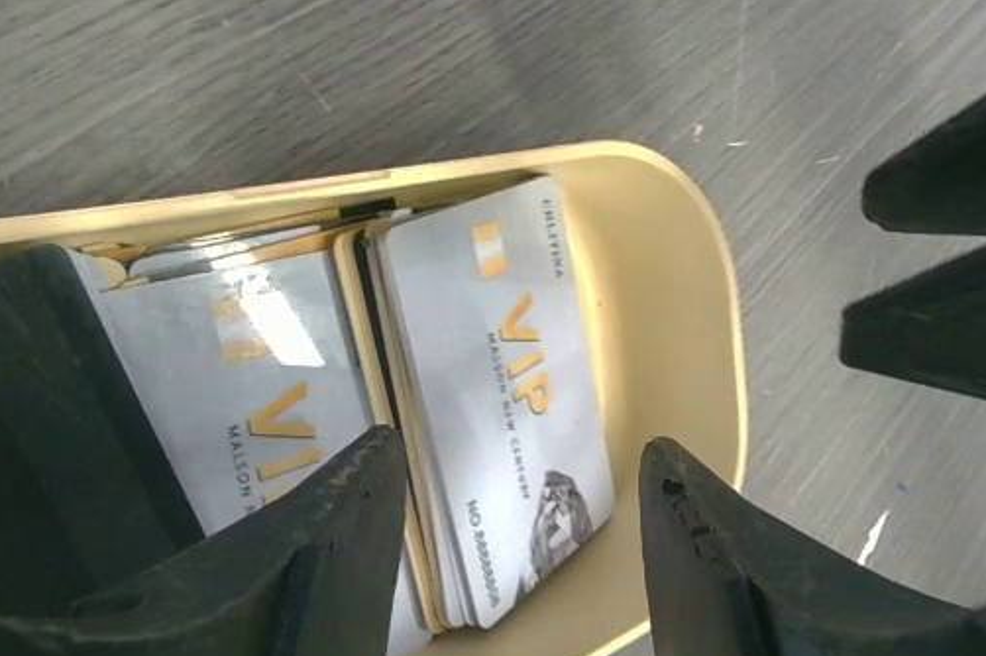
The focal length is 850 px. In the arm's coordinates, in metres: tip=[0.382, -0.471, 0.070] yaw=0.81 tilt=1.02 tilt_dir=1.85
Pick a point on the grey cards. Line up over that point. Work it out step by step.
Grey cards: pixel (503, 393)
Where the gripper would land: (438, 428)
Gap right in the image ≈ 0.016 m
Gap up in the image ≈ 0.006 m
Image right, in the arm's axes = (cos(yaw), sin(yaw)) = (cos(0.81), sin(0.81)) = (0.689, 0.724)
Image up, in the arm's axes = (-sin(yaw), cos(yaw)) = (-0.724, 0.689)
Move = gap right × image right + gap up × image up = 0.016 × (0.689, 0.724) + 0.006 × (-0.724, 0.689) = (0.007, 0.016) m
Target = tip + move = (0.382, -0.471) + (0.007, 0.016) = (0.389, -0.455) m
Distance to move = √(0.007² + 0.016²) = 0.017 m
Lined up already (within 0.02 m)? 0.017 < 0.02, so yes
